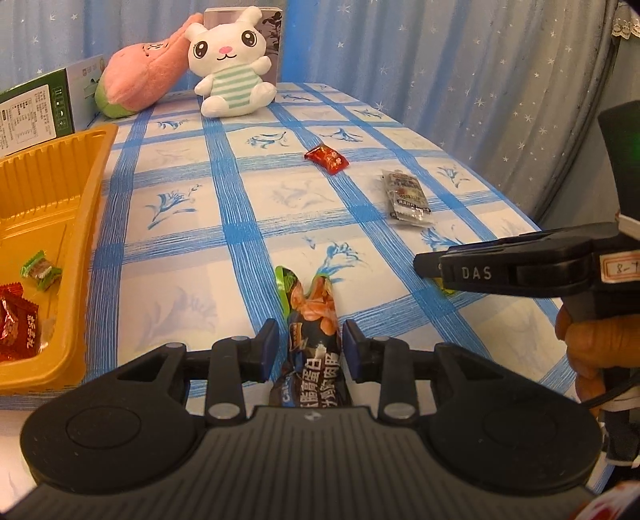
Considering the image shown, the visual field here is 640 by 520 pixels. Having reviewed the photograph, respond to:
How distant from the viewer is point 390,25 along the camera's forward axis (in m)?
0.580

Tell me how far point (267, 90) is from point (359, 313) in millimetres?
355

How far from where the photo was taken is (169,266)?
0.666ft

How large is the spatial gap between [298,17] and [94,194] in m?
0.692

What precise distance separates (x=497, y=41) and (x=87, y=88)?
41.98 inches

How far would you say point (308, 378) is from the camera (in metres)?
0.126

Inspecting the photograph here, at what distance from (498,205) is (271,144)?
30.7 centimetres

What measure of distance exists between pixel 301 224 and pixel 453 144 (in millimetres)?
860

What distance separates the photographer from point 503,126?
2.799 ft

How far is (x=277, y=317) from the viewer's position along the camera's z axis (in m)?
0.186

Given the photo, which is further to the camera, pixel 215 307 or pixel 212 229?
pixel 212 229

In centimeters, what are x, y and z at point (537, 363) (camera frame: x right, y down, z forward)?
(17.5, 8.5, 17.1)

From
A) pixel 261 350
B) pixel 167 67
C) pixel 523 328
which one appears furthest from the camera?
pixel 167 67

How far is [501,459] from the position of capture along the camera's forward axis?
38 mm

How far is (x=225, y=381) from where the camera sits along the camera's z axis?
0.236 ft

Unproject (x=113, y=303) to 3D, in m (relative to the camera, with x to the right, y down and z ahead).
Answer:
(-0.137, 0.034, 0.172)

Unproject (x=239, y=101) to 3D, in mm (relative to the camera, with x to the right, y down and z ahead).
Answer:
(-109, -226, 396)

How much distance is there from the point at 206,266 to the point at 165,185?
4.95 inches

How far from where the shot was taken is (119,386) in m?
0.061

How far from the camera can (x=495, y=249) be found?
5.04 inches

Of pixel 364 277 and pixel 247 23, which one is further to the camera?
pixel 247 23

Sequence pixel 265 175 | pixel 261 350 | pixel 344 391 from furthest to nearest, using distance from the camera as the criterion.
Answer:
pixel 265 175 > pixel 344 391 > pixel 261 350
